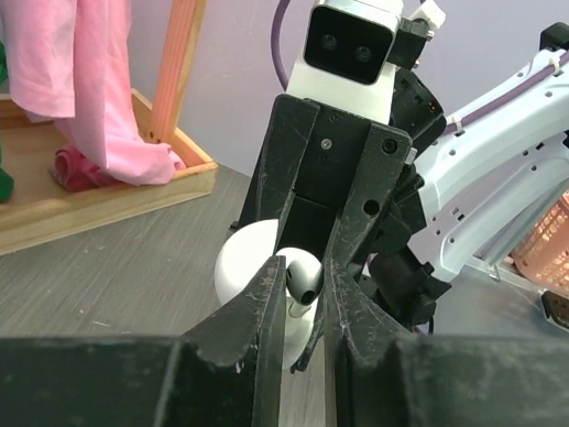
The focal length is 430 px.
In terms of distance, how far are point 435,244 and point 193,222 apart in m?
0.337

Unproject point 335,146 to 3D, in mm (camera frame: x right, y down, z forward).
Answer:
(26, -35, 224)

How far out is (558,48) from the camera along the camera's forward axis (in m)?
0.364

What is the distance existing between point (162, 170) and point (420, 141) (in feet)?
1.182

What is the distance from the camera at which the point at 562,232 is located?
29.59 inches

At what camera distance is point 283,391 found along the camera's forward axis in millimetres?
469

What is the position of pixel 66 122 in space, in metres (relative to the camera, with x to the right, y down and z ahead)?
(-0.208, -0.087, 0.422)

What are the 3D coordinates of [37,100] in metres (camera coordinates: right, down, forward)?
(-0.175, -0.080, 0.315)

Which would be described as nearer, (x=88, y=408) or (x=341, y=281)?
(x=88, y=408)

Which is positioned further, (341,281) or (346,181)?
(346,181)

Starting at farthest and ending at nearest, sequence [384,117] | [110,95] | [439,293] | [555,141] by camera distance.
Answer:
[110,95] > [439,293] > [555,141] > [384,117]

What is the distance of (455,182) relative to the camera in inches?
14.12

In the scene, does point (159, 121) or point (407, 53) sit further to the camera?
point (159, 121)

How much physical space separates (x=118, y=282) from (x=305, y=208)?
0.349 m

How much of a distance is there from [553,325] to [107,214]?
0.755 m

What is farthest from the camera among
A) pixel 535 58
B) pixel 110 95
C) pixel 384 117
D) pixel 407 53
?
pixel 110 95

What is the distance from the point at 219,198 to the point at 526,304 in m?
0.584

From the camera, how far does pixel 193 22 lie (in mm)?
575

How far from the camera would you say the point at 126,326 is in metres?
0.464

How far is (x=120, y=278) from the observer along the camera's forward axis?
20.00 inches

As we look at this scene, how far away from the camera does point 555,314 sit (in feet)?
2.429

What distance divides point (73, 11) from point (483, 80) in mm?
575

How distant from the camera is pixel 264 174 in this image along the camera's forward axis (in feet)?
0.677
